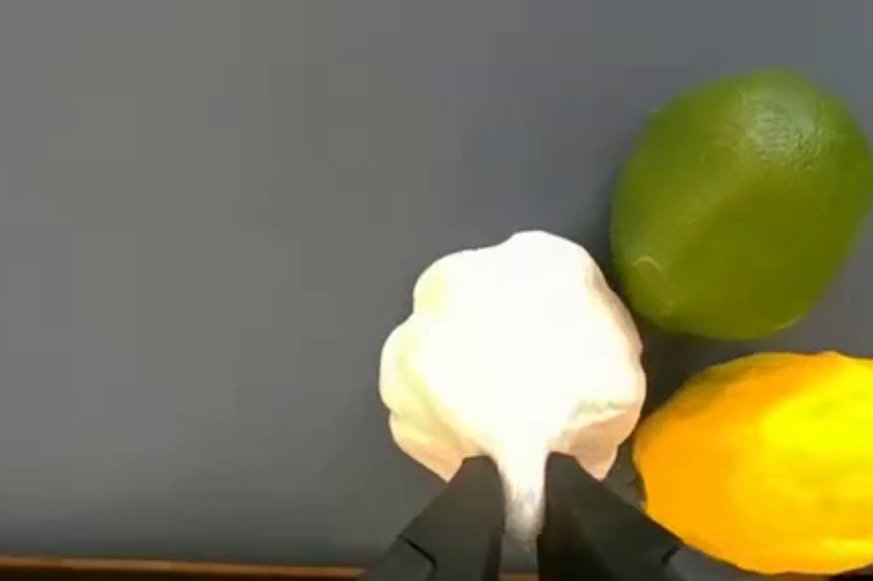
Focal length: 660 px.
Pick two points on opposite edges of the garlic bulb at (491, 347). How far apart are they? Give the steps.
Physical size ≈ 4.8 cm
Opposite edges: (416, 288), (617, 447)
Size in the image = √((617 - 416)² + (447 - 288)²) = 256 px
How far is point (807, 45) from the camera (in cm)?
15.2
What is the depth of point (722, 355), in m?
0.17
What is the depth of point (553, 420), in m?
0.11
